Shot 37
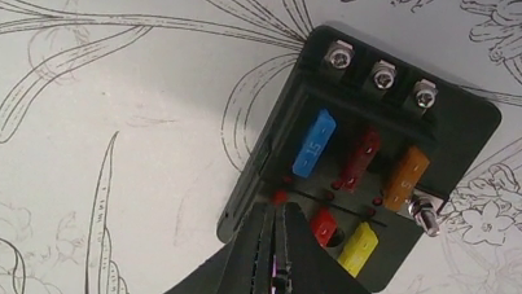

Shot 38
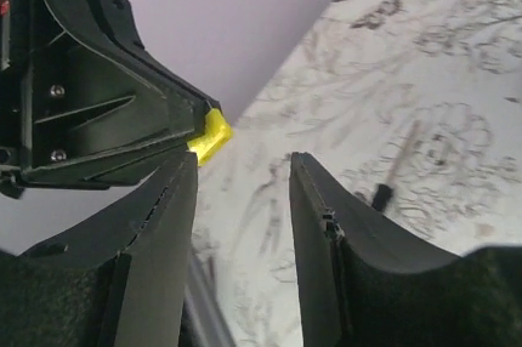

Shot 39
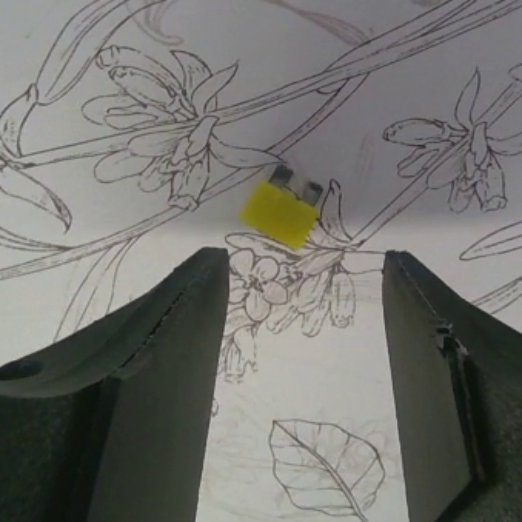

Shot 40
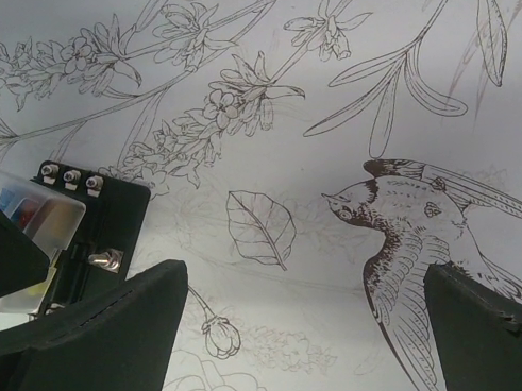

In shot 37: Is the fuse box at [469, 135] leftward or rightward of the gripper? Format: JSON {"estimate": "right"}
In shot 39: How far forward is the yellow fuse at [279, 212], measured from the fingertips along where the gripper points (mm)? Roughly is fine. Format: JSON {"estimate_mm": 19}
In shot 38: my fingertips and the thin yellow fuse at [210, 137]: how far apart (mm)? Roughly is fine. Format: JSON {"estimate_mm": 23}
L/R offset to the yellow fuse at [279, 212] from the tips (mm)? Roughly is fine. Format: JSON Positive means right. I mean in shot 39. {"right_mm": -4}
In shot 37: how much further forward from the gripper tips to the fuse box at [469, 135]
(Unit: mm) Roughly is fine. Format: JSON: {"estimate_mm": 33}
